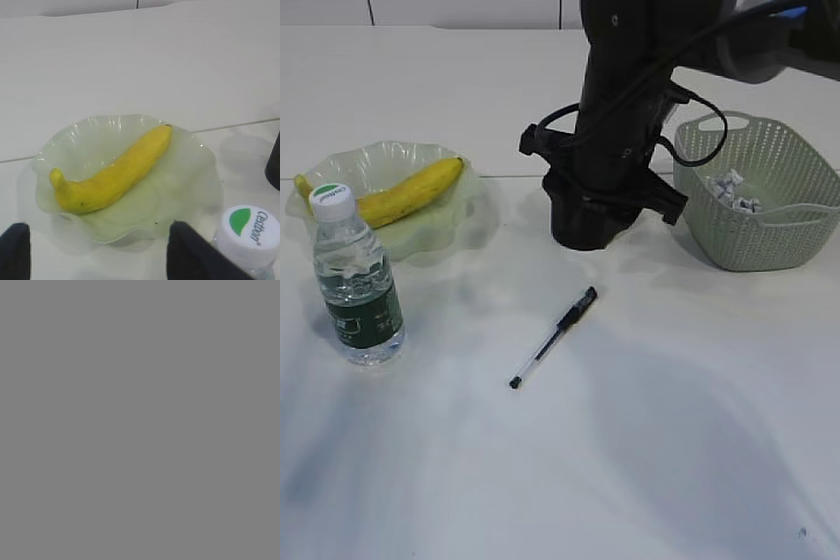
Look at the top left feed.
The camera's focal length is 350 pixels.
Seen from the wrist camera, the plate at column 188, row 170 is offset from the fingertips by 11.5 centimeters to the right.
Measured sideways from the fingers, the position of the banana at column 110, row 174 is 1.7 centimeters to the right.
The along-axis distance from the fingertips to the banana at column 110, row 174 works out to 28.8 centimeters.
The approach depth from the fingertips to the plate at column 188, row 170 is about 30.5 centimeters.
